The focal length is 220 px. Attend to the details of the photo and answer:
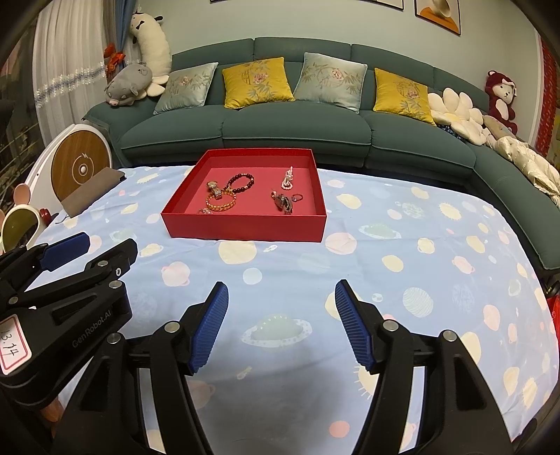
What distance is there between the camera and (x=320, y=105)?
105.5cm

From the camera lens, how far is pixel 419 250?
0.964 feet

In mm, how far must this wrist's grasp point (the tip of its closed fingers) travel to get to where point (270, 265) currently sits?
152

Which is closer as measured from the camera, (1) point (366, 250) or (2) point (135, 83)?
(1) point (366, 250)

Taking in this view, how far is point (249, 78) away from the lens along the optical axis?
108.5 centimetres

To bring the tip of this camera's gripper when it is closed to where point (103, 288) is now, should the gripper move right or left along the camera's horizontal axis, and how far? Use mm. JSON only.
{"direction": "left", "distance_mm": 79}

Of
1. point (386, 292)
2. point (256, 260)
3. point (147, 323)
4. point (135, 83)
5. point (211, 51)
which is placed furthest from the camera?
point (211, 51)

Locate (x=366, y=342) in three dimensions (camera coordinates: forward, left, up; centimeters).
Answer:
(6.5, -3.1, -4.2)

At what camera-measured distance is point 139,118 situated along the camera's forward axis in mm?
1083

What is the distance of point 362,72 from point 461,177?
879mm

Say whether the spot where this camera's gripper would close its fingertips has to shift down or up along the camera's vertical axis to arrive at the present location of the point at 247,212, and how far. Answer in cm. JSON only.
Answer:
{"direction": "up", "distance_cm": 6.1}

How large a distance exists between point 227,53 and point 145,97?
679 mm

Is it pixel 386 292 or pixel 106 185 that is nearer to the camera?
pixel 386 292

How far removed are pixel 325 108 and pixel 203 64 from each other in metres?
1.05

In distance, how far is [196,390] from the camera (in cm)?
15.6

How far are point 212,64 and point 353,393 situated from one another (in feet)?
5.62

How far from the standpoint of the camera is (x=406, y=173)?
0.95 m

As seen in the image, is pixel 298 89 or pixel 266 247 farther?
pixel 298 89

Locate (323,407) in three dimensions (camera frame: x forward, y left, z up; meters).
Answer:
(0.147, -0.041, -0.170)

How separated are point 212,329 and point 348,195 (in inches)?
14.67

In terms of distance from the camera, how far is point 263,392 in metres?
0.16

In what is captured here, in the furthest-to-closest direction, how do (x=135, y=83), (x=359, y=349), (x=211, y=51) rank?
(x=211, y=51) → (x=135, y=83) → (x=359, y=349)

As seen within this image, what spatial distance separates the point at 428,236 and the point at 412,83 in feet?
4.42

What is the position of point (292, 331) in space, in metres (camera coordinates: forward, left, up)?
(0.212, -0.013, -0.112)

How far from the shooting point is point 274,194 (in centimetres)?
38.3

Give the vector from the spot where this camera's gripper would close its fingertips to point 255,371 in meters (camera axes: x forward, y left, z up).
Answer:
(0.049, 0.026, -0.106)

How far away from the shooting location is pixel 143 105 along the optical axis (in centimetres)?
109.8
